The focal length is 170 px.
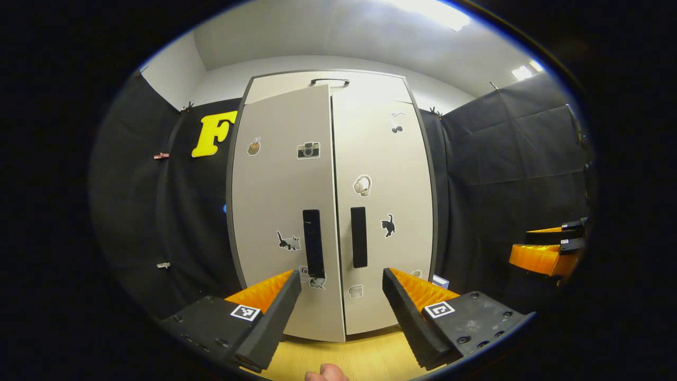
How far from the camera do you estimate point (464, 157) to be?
0.951m

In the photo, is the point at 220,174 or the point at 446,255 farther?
the point at 446,255

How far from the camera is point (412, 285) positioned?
99 mm

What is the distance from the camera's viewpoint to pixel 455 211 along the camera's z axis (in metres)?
1.007

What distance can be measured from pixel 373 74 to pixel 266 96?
348 mm

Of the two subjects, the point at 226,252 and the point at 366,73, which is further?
the point at 226,252

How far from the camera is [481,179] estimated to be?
798mm

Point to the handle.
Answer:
[313, 243]

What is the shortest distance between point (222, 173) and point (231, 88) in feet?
2.470

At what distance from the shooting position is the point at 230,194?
0.338m

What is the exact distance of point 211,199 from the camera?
2.252ft

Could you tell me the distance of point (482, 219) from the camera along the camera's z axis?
0.763 metres

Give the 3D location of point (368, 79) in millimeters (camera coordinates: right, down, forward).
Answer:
(97, -406, 418)

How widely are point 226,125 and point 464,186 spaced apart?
5.239 ft

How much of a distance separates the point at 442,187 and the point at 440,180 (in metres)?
0.056

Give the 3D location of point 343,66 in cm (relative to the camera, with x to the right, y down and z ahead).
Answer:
(4.9, -134.5, 117.7)

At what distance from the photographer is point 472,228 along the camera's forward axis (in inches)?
32.89

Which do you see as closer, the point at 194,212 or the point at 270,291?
the point at 270,291
